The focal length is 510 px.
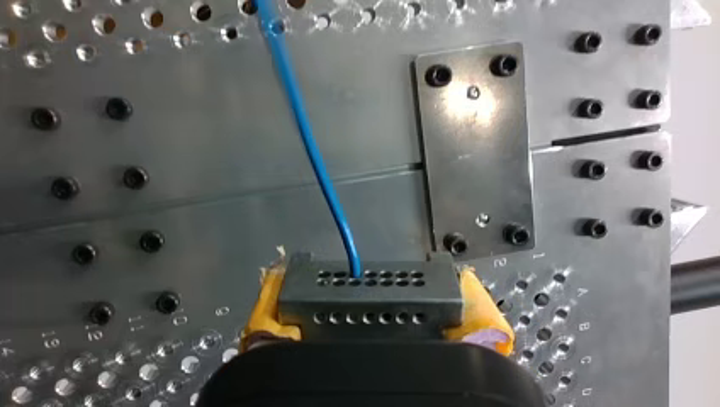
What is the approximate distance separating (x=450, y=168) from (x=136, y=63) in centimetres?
14.6

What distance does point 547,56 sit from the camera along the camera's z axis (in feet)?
0.781

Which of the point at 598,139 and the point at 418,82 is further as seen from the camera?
the point at 598,139

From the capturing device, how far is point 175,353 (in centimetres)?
25.0

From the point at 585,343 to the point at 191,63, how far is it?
24.2cm

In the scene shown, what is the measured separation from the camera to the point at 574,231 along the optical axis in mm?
260

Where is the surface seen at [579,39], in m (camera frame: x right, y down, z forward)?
(0.100, -0.082, 0.237)

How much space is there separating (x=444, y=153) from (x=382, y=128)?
3.1 cm

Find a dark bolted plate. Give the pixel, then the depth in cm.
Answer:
[474,144], 24.0 cm

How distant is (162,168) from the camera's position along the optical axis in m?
0.228

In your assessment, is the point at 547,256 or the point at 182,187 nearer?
the point at 182,187

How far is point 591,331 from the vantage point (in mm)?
275

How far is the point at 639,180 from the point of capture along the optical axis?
25.8 centimetres

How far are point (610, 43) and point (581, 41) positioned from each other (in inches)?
0.62

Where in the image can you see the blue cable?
(309, 144)

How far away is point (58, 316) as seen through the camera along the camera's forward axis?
0.239m

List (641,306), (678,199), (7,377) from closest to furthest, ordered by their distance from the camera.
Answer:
(7,377), (641,306), (678,199)

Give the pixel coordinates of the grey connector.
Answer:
[371,294]

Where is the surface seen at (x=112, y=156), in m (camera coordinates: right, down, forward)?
(-0.109, -0.027, 0.225)

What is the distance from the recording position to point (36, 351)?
24.1 cm
